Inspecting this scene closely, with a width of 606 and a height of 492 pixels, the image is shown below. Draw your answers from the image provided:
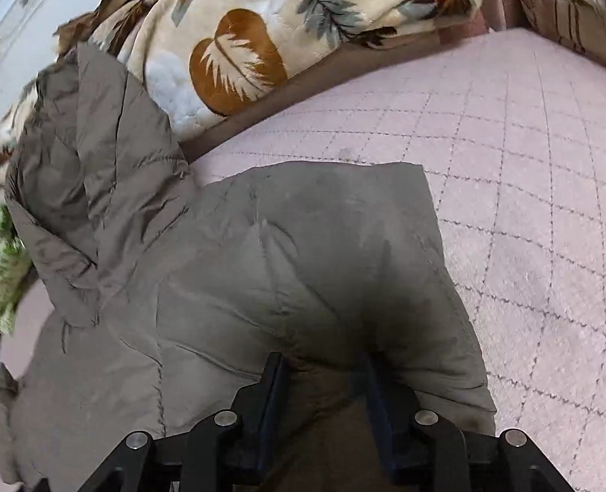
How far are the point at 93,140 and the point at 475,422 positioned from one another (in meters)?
0.311

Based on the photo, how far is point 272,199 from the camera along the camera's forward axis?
0.169m

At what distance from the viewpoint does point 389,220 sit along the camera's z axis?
131 mm

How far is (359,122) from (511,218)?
15.5 cm

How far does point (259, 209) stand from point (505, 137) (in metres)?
0.172

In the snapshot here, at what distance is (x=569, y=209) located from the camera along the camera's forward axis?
0.382 feet

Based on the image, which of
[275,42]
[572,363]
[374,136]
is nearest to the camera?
[572,363]

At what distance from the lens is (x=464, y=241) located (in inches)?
5.41

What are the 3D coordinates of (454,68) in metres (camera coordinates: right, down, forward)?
(0.150, -0.190, 0.245)

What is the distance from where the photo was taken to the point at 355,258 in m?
0.126

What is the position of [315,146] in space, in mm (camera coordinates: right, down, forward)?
(10, -85, 246)

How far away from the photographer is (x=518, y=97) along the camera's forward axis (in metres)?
0.183

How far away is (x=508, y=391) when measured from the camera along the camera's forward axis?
0.297 feet

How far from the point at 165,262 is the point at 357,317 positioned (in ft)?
0.459

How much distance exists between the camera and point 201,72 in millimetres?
287

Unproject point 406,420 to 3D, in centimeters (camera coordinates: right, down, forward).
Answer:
(2.8, 4.7, 6.9)

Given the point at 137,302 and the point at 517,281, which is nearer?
the point at 517,281

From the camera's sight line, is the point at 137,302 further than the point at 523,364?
Yes

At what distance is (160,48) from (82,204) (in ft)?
0.692

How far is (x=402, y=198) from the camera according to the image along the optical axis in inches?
5.61

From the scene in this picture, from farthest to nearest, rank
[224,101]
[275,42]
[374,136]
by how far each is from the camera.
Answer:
[224,101]
[275,42]
[374,136]

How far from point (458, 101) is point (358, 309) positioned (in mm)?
205

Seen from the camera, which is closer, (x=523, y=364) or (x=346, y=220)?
(x=523, y=364)
